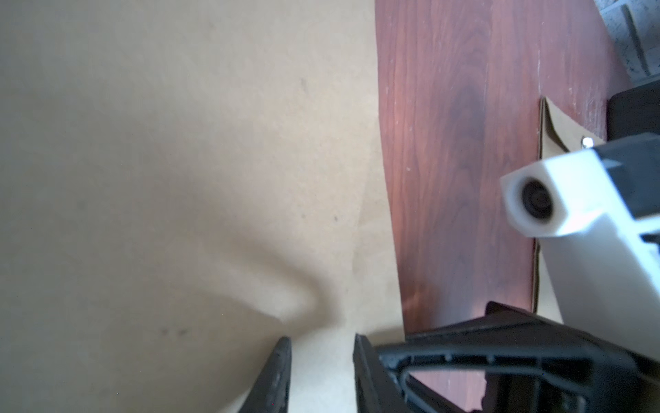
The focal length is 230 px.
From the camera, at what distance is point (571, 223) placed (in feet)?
0.36

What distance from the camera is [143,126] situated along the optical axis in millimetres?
73

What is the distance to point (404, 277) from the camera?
0.13 metres

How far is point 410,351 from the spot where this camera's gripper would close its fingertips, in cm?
4.5

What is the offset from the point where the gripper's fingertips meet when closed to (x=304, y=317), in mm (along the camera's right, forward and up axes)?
(-9, 5, 8)

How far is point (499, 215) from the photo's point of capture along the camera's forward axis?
0.607 ft

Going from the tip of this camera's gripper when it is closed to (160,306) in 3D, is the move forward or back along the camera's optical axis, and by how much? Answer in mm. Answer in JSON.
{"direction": "back", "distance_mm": 21}

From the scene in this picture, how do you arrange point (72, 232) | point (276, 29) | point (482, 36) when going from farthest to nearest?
1. point (482, 36)
2. point (276, 29)
3. point (72, 232)

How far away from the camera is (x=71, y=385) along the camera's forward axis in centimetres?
6.3

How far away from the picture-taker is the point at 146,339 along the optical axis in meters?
0.07

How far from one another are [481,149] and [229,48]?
17.5 centimetres

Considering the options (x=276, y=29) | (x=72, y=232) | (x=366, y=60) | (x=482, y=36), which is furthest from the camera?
(x=482, y=36)

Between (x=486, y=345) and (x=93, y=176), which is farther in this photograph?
(x=486, y=345)

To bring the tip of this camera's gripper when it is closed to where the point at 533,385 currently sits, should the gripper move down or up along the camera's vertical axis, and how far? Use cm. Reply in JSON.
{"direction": "down", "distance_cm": 2.4}

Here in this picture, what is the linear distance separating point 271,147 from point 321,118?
0.090ft

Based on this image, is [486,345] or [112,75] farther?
[486,345]

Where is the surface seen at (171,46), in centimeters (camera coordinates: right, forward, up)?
(-5.1, 7.7, 5.2)

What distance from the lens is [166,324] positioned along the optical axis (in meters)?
0.07

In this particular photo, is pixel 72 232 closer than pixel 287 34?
Yes

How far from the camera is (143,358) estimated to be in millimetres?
72

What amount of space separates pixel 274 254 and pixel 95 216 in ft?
0.18

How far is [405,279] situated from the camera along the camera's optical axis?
0.13m

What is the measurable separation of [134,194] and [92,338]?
3.9cm

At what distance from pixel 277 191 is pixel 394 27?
0.11 metres

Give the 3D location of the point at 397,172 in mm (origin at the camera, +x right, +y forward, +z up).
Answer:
(40, 128, 21)

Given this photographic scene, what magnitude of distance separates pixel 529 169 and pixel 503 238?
8.4 cm

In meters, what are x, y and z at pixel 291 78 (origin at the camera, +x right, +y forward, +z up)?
(-0.014, 0.097, 0.053)
